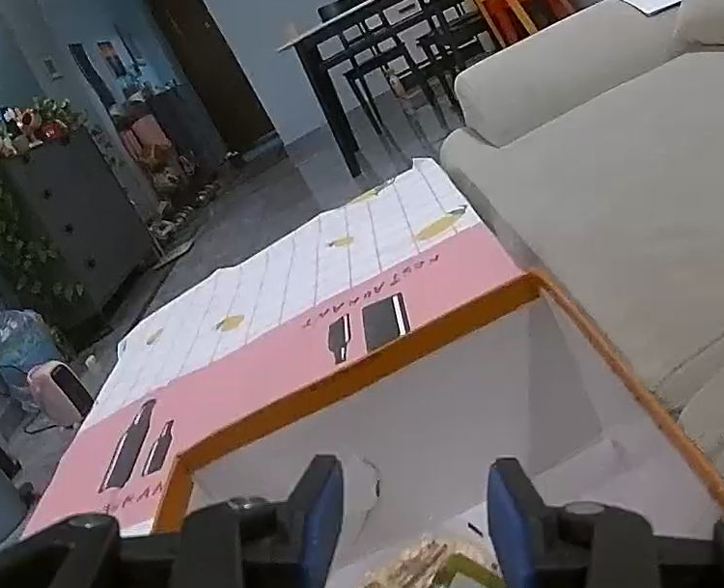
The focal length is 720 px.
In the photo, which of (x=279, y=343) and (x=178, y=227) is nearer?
(x=279, y=343)

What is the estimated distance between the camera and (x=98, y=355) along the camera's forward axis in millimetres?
3033

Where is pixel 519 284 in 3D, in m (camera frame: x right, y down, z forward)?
(0.075, -0.005, 0.339)

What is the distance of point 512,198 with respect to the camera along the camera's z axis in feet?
2.69

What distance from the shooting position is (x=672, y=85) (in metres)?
0.85

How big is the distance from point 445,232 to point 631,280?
330 millimetres

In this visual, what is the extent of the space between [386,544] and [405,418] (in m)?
0.08

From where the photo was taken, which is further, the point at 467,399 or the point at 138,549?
the point at 467,399

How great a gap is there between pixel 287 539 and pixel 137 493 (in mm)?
597

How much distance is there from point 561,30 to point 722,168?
70.5 cm

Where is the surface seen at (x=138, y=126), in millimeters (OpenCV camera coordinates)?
(-1843, -1369, 5627)

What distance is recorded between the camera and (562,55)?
1127 millimetres

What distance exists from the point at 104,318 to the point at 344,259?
282.5 centimetres

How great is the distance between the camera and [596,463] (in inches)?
14.21

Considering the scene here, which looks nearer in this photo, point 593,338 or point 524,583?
point 524,583

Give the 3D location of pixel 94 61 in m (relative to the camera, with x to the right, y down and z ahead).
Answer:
(-2.268, -1.938, 5.558)

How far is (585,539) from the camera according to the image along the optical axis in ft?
0.29

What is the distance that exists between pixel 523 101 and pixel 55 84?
14.886 feet

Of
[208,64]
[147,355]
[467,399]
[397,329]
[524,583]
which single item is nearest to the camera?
[524,583]

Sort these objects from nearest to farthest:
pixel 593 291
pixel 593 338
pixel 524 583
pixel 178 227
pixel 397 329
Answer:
1. pixel 524 583
2. pixel 593 338
3. pixel 593 291
4. pixel 397 329
5. pixel 178 227

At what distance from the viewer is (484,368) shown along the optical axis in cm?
35.1

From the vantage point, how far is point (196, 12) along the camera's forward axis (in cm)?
555.9

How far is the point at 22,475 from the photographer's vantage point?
7.175 ft
